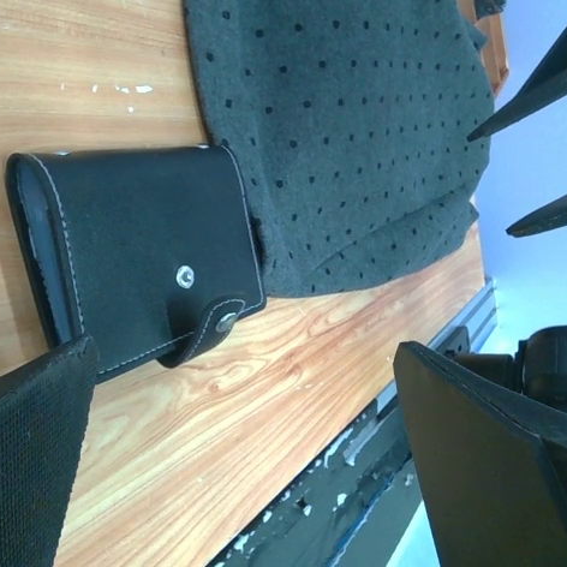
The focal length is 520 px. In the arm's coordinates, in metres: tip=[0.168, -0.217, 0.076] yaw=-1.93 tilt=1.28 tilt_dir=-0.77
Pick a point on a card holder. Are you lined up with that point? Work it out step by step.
Card holder: at (132, 219)
Spot straight below the gripper: (129, 352)
Error right in the picture ≈ -0.005 m
Error up in the picture ≈ 0.046 m
Picture right, in the arm's axes = (cos(yaw), sin(yaw)) = (cos(-1.93), sin(-1.93)) = (-0.352, -0.936)
Picture up, in the arm's axes = (-sin(yaw), cos(yaw)) = (0.936, -0.352)
Move = error right × picture right + error up × picture up = -0.005 × (-0.352, -0.936) + 0.046 × (0.936, -0.352) = (0.045, -0.012) m
Goal = tip + move = (0.168, -0.217) + (0.045, -0.012) = (0.213, -0.229) m
Length of the move = √(0.045² + (-0.012)²) = 0.047 m
Lined up (within 0.02 m)? 0.047 ≥ 0.02, so no
